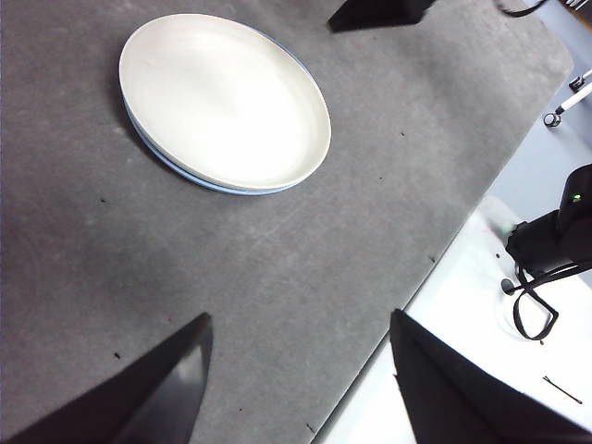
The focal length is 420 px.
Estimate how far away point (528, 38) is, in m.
0.76
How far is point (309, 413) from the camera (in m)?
0.34
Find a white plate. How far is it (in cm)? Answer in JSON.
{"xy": [216, 94], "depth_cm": 42.3}
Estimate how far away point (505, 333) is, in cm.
46.2
